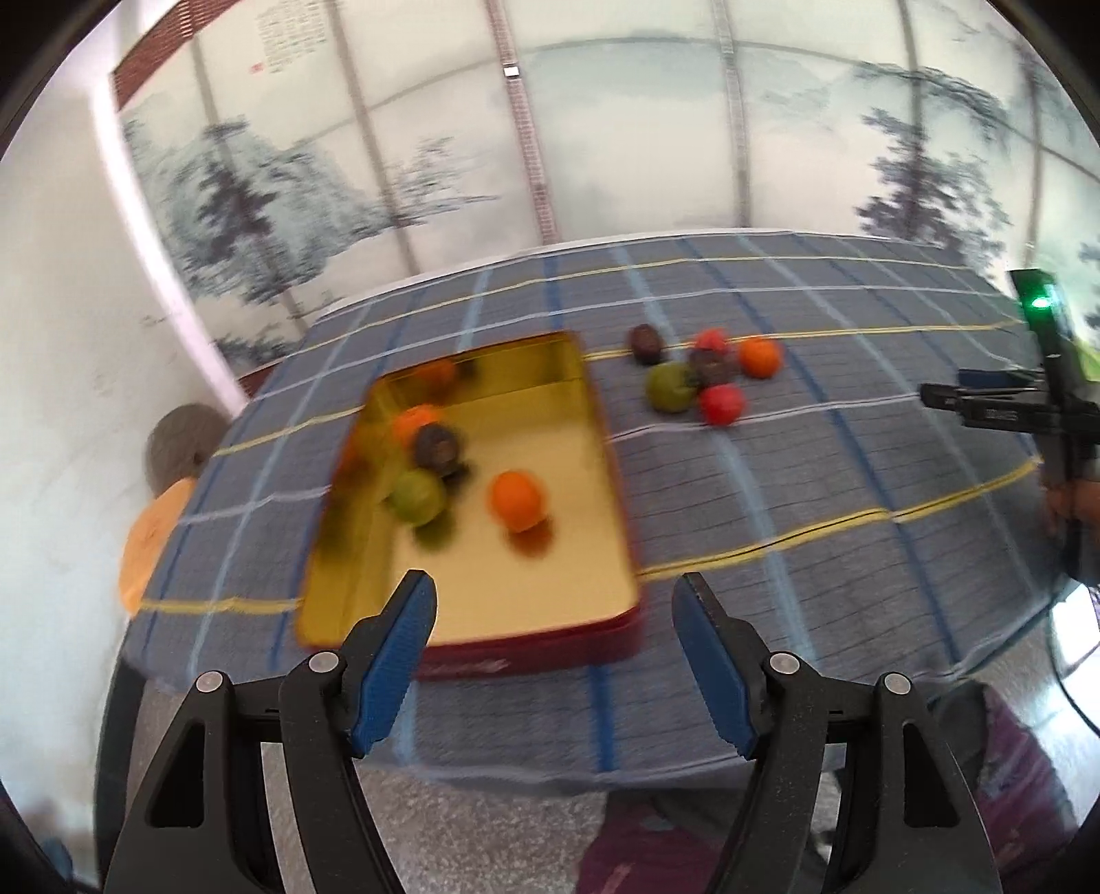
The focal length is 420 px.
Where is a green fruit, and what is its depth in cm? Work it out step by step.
Location: (416, 496)
Endpoints: (395, 476), (436, 518)
Size in the image = √((436 − 395)² + (518 − 476)²) = 59 px
True size ≈ 3.7 cm
Distance = focal length × true size / size in the image = 420 × 3.7 / 59 = 26.3 cm
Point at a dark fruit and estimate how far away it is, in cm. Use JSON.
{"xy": [441, 444], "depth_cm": 28.4}
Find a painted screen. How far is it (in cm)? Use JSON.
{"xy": [619, 138], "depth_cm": 73.2}
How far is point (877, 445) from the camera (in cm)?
24.1
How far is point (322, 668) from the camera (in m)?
0.067
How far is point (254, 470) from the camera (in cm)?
36.5
